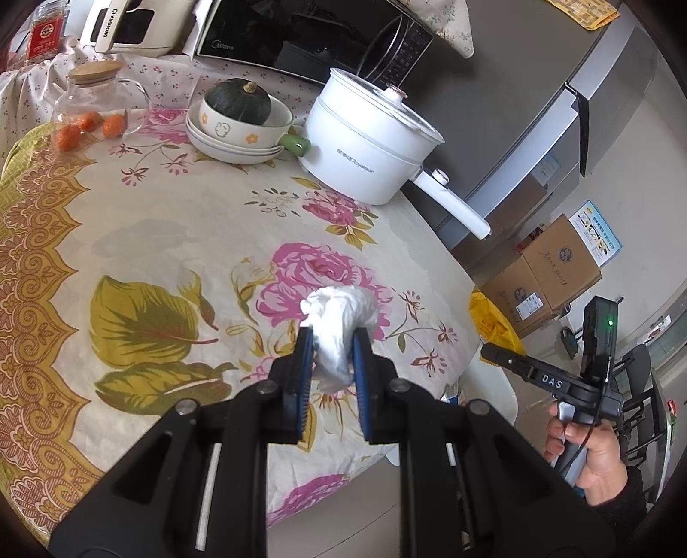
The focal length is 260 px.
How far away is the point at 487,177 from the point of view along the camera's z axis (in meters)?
0.54

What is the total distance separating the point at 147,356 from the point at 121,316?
4.2 cm

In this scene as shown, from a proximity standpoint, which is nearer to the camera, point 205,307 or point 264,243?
point 205,307

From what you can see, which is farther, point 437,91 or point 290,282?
point 437,91

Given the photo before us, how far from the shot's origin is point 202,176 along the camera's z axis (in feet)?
1.01

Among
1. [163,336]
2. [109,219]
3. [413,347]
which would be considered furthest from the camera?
[413,347]

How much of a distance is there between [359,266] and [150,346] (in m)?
0.27

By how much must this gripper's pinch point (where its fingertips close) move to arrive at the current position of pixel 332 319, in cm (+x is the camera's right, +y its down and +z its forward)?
(0.1, -1.4, -2.0)

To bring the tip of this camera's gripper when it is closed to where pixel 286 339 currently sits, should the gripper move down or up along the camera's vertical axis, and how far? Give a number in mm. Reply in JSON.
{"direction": "down", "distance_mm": 30}

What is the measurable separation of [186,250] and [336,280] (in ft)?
0.57

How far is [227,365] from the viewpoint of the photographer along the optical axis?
195 millimetres

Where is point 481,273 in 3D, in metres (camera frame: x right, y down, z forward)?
(0.811, 0.021, 1.275)

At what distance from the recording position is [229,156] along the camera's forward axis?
32.2 cm

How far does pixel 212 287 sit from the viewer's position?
231 mm

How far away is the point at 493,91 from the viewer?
0.46 m

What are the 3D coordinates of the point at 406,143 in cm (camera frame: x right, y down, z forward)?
(10.9, -18.6, 34.7)

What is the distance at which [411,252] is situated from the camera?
44.0cm

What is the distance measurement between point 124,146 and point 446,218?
0.72 m

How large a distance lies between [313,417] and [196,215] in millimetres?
244

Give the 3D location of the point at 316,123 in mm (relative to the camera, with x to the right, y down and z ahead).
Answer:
(-25, -233, 374)

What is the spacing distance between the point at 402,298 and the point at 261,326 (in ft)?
0.67

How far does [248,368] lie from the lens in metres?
0.20

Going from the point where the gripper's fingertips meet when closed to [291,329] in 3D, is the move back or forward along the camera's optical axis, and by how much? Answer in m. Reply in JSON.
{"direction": "forward", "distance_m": 0.116}

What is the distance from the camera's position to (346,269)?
334 millimetres

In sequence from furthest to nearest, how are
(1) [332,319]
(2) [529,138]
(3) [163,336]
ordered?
1. (2) [529,138]
2. (3) [163,336]
3. (1) [332,319]

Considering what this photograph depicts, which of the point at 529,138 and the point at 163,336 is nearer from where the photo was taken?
the point at 163,336

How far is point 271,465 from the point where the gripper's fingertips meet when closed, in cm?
12.9
